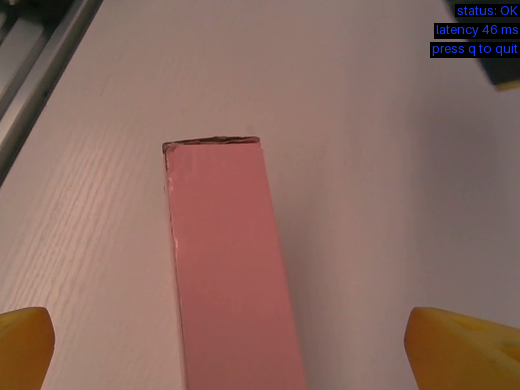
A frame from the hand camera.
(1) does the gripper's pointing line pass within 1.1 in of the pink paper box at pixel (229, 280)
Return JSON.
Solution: {"answer": true}
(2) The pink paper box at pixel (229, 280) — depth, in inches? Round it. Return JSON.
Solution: {"answer_in": 5}
